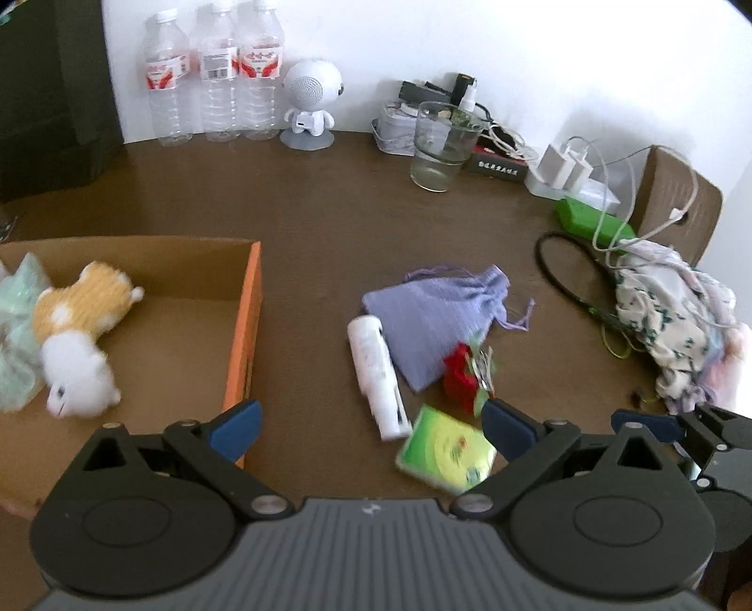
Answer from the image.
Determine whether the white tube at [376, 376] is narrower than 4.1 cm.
Yep.

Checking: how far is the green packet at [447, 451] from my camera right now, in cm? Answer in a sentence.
Seen from the camera, the green packet at [447, 451] lies at a depth of 23.8 cm.

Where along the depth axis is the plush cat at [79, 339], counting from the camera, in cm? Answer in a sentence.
The plush cat at [79, 339] has a depth from the camera of 20.2 cm.

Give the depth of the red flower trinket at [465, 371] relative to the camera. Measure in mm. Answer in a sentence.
The red flower trinket at [465, 371] lies at roughly 256 mm from the camera.

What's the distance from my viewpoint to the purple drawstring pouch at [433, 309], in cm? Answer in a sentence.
In this image, the depth of the purple drawstring pouch at [433, 309] is roughly 30.0 cm.

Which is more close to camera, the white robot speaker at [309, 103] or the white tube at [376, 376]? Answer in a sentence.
Of the white robot speaker at [309, 103] and the white tube at [376, 376], the lower depth value goes to the white tube.

